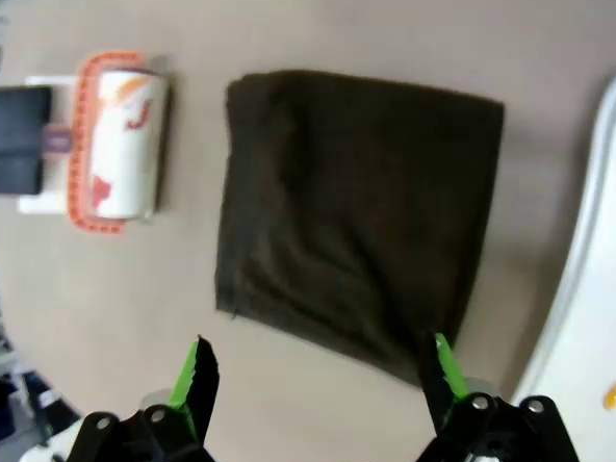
Relative to the camera, the point at (x=88, y=8) sits at a depth of 0.318 m.
In this image, the depth of the point at (x=35, y=63) is roughly 0.381 m.
The depth of the cloth at (x=360, y=210) is 0.208 m.
